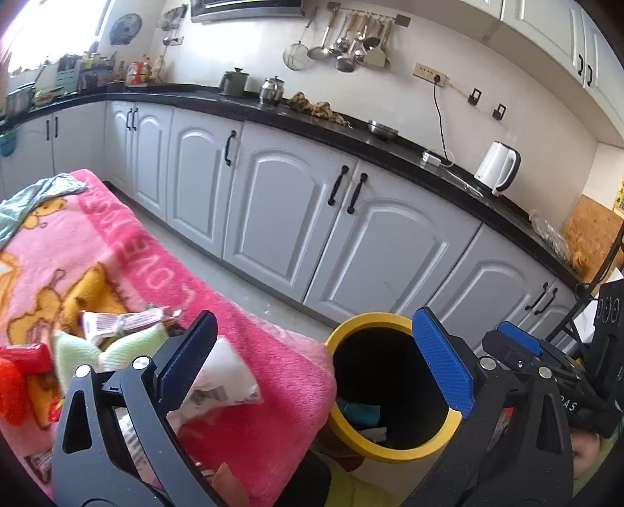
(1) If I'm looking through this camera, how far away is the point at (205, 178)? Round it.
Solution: It's roughly 0.85 meters from the lens.
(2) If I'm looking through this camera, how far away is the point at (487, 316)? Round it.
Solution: It's roughly 0.65 meters from the lens.
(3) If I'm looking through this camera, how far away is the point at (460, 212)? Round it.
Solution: It's roughly 0.56 meters from the lens.
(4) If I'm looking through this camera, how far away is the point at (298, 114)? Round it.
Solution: It's roughly 0.84 meters from the lens.
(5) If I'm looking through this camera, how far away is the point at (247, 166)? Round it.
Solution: It's roughly 0.75 meters from the lens.
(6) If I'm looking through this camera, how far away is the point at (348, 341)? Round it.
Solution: It's roughly 0.39 meters from the lens.
